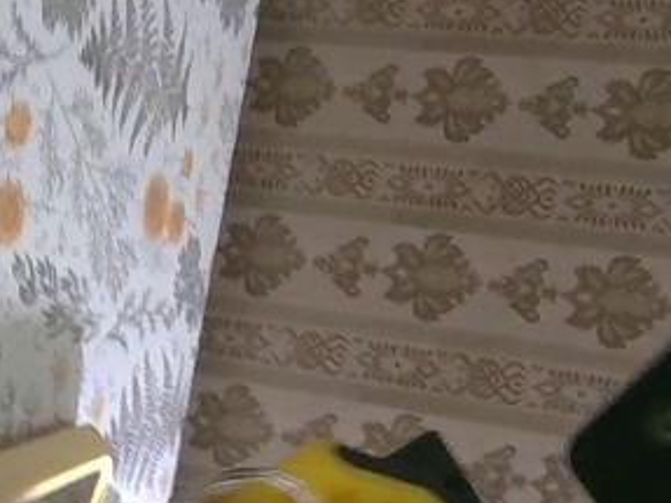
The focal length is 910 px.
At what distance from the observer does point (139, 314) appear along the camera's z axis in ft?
1.830

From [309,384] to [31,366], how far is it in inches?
12.74

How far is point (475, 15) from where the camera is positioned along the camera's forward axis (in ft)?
2.510

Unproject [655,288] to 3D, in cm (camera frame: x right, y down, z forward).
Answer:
(22.9, 2.9, 70.2)

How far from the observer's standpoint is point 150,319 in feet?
1.892

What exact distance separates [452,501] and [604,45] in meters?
0.621

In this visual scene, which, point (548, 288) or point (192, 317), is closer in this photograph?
point (192, 317)

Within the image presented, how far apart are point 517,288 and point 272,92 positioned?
0.836 ft

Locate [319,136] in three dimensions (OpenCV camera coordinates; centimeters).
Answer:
(-1.5, -9.1, 76.2)

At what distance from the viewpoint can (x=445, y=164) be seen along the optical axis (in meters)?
0.743

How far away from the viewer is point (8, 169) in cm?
38.7

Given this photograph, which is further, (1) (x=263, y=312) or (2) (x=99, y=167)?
(1) (x=263, y=312)

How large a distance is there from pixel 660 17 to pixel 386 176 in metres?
0.228

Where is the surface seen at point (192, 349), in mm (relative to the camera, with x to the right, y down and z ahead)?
(-106, 73, 674)

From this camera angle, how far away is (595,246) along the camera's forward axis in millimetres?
714

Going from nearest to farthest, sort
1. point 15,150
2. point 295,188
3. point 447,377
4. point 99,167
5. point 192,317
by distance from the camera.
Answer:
point 15,150
point 99,167
point 192,317
point 447,377
point 295,188

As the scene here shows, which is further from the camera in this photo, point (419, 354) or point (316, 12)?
point (316, 12)

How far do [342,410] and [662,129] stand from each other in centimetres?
31.3

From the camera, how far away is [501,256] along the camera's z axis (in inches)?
28.43

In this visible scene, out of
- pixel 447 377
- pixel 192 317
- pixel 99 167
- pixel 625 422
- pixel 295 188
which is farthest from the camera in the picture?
pixel 295 188

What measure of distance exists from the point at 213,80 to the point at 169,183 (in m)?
0.097

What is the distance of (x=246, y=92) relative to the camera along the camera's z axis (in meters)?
0.776

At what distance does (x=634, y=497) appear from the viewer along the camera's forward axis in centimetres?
17.6
